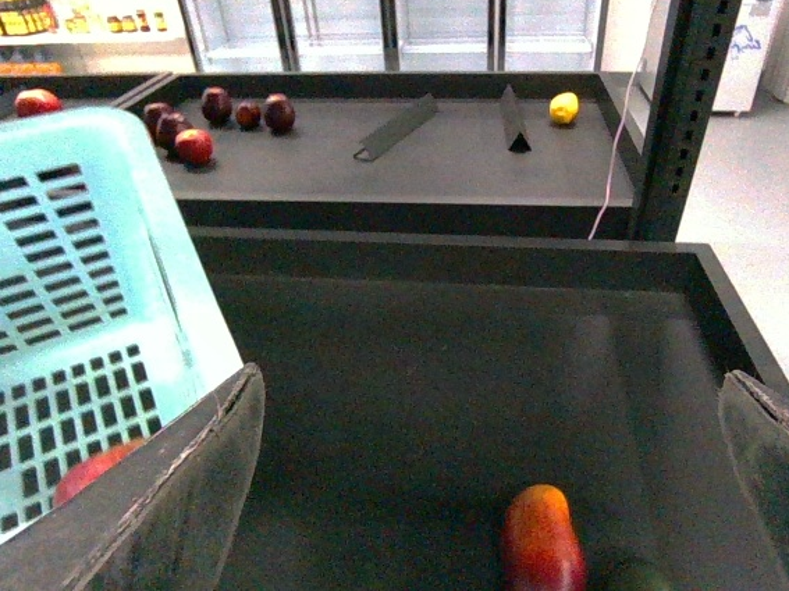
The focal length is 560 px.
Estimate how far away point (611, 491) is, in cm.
51.9
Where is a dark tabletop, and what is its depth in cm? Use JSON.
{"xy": [419, 383], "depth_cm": 65.0}
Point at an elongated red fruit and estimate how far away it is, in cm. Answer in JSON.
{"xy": [542, 544], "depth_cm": 44.7}
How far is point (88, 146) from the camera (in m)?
0.340
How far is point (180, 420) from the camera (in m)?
0.081
